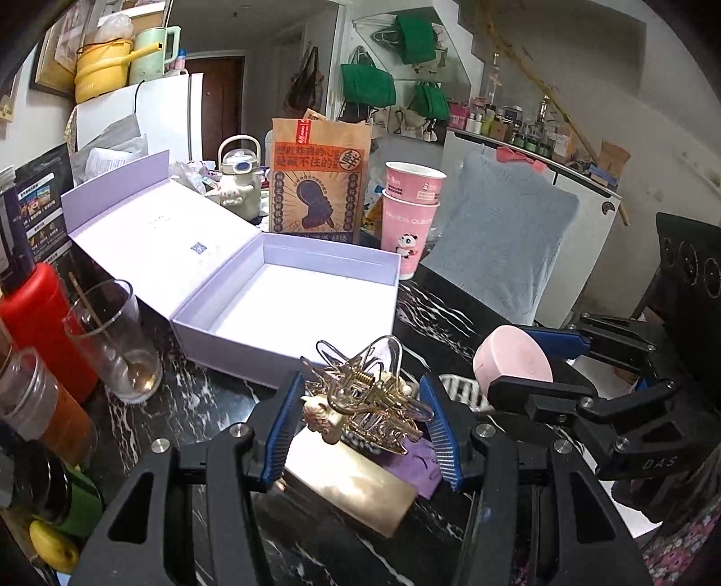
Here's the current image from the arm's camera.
Please give distance of the point at column 434, row 354 from the point at column 469, row 137.
[A] 785 millimeters [B] 1685 millimeters [C] 170 millimeters [D] 365 millimeters
[B] 1685 millimeters
Please give distance of the point at column 545, row 311 from the point at column 277, row 207.
[A] 1694 millimeters [B] 3234 millimeters
[A] 1694 millimeters
Please give distance of the point at column 335, row 79 from the point at column 539, row 212.
[A] 1716 millimeters [B] 3424 millimeters
[A] 1716 millimeters
Camera-to-point at column 434, row 354 range?
[A] 564 millimeters [B] 326 millimeters [C] 188 millimeters
[B] 326 millimeters
Report the depth value at the point at column 277, row 207.
[A] 1314 millimeters [B] 400 millimeters [C] 2382 millimeters [D] 725 millimeters
[B] 400 millimeters
Which is further into the scene, the point at column 382, row 327 or the point at column 335, row 79?
[A] the point at column 335, row 79 [B] the point at column 382, row 327
[A] the point at column 335, row 79
distance from camera to the point at column 545, row 311?
[A] 6241 millimeters [B] 1465 millimeters [C] 3023 millimeters [D] 12884 millimeters
[B] 1465 millimeters
